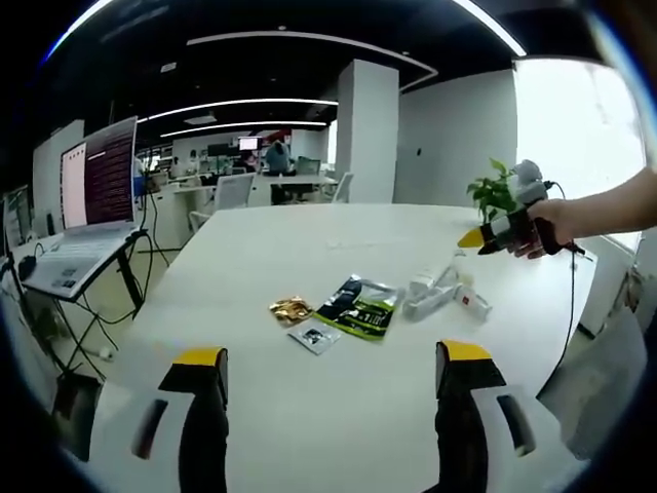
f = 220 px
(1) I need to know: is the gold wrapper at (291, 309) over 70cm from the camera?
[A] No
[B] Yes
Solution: [A] No
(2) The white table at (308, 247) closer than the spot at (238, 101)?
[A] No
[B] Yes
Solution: [B] Yes
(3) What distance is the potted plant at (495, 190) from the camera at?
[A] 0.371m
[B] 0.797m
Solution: [B] 0.797m
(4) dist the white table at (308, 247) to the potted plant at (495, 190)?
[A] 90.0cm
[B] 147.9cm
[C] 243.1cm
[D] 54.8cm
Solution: [A] 90.0cm
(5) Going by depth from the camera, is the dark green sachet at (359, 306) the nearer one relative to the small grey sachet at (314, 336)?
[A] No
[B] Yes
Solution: [A] No
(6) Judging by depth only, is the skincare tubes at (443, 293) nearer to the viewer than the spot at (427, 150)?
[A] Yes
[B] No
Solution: [A] Yes
